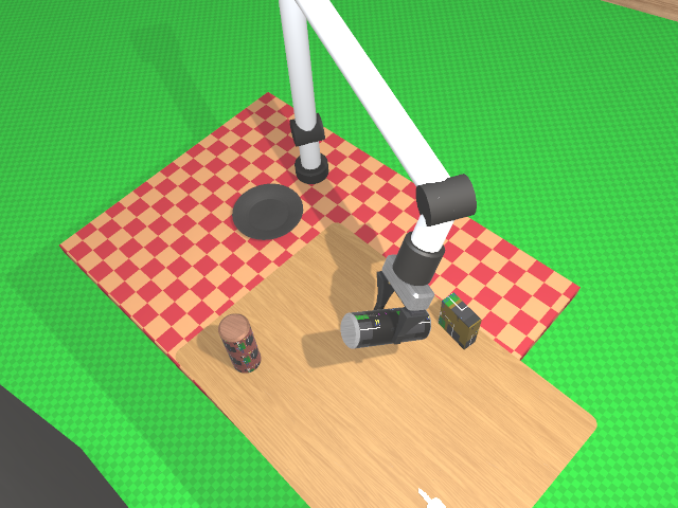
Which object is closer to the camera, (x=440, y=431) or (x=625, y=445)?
(x=440, y=431)

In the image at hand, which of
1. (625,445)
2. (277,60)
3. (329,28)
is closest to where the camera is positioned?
(329,28)

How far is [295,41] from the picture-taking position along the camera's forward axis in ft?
3.51

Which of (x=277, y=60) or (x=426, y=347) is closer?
(x=426, y=347)

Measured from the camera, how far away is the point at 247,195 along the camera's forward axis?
52.63 inches

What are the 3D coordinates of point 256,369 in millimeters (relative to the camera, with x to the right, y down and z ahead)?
(-149, 210, 1120)

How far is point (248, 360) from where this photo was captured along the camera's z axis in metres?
1.08

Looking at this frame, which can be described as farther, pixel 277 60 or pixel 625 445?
pixel 277 60

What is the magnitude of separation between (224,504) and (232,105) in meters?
1.62

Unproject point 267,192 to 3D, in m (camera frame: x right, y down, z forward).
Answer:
(-0.155, -0.135, 1.343)

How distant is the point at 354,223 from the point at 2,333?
1.43 m

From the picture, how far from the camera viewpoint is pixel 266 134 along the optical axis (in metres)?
1.46

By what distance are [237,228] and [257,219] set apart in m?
0.05

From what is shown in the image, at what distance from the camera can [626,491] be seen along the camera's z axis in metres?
1.70

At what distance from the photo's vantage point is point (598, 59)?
8.767 feet

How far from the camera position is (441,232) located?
815mm

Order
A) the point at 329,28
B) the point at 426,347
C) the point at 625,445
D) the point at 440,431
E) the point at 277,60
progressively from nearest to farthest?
1. the point at 329,28
2. the point at 440,431
3. the point at 426,347
4. the point at 625,445
5. the point at 277,60

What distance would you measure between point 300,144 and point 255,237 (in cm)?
21.1

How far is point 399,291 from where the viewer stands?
878 millimetres

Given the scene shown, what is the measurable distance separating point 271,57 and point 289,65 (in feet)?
5.83

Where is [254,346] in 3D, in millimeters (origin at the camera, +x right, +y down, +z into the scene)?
(-146, 160, 1069)

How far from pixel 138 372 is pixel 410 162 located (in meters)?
1.44

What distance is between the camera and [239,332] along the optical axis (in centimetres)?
101.4
